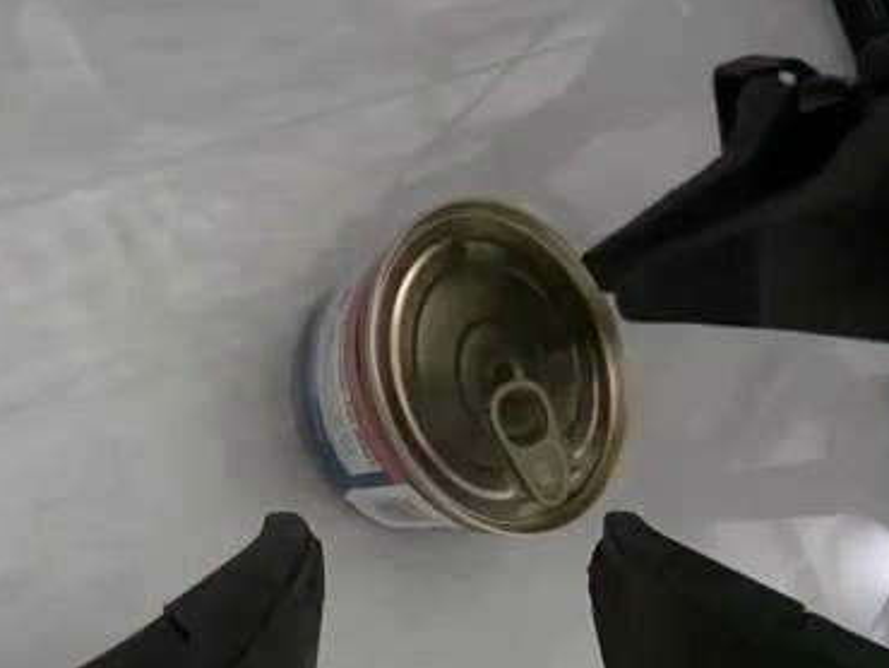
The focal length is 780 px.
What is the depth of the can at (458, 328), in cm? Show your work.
True span ≈ 7.6 cm
Edges: (458, 203), (458, 525)
Span in the image = 525 − 203 = 322 px
Distance from the camera = focal length × true span ÷ span in the image = 780 × 7.6 ÷ 322 = 18.4 cm
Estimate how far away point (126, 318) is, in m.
0.185
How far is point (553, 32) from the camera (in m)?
0.298
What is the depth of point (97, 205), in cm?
18.5
